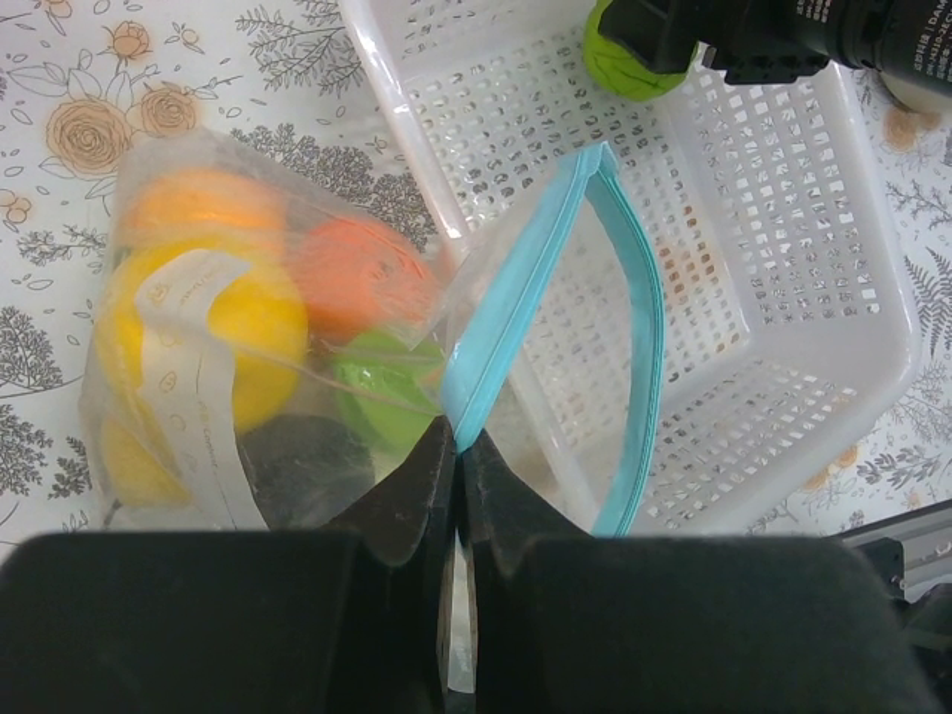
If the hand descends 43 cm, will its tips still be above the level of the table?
nope
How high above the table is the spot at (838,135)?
9.6 cm
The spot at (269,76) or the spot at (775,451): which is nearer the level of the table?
the spot at (269,76)
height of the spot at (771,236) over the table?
3.7 cm
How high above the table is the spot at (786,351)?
3.0 cm
